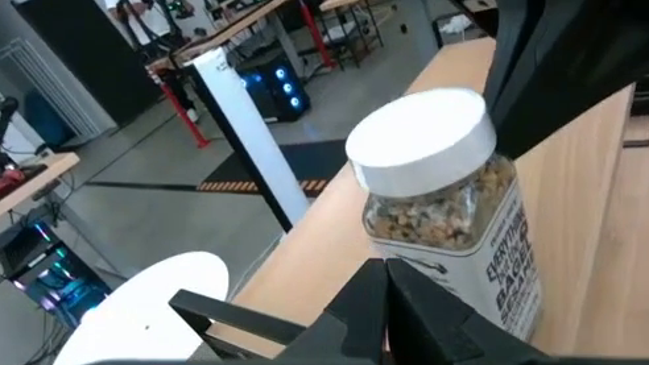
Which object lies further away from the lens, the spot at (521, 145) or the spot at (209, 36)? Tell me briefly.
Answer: The spot at (209, 36) is the farther one.
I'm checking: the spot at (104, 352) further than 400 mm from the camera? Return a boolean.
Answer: True
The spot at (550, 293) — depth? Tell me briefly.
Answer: Close to 180 mm.
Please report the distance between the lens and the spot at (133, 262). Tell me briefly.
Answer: About 2714 mm.
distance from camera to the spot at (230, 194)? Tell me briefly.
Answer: I'd say 2926 mm.
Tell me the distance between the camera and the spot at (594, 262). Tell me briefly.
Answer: Maybe 185 mm.
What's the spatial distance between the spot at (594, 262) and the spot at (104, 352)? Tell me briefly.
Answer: approx 884 mm
